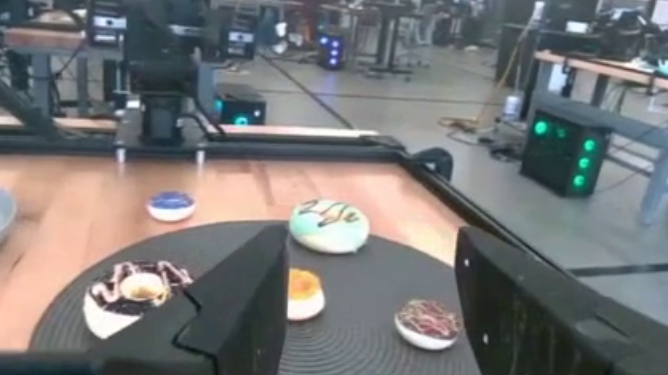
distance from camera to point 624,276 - 86.8 in
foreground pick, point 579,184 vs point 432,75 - Point 579,184
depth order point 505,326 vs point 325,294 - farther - Point 325,294
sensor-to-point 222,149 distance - 29.3 in
